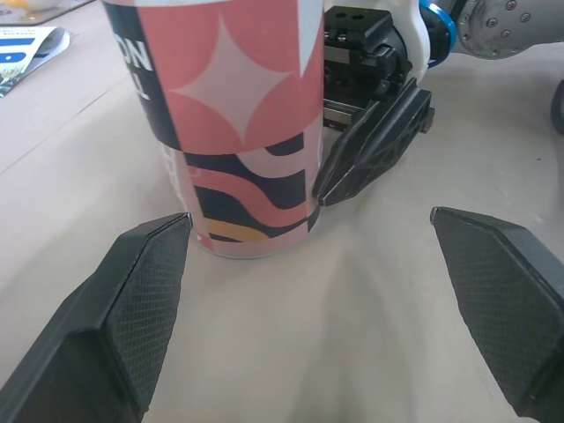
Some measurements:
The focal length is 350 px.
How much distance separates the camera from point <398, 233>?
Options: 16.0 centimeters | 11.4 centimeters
16.0 centimeters
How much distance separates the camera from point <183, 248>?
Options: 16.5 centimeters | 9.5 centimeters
9.5 centimeters
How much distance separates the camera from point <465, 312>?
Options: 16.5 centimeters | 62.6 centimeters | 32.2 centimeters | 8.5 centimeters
8.5 centimeters
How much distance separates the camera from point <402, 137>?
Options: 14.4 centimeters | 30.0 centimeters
14.4 centimeters
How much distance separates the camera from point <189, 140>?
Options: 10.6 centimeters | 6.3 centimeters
10.6 centimeters
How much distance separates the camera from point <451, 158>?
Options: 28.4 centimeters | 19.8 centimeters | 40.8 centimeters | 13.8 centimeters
19.8 centimeters
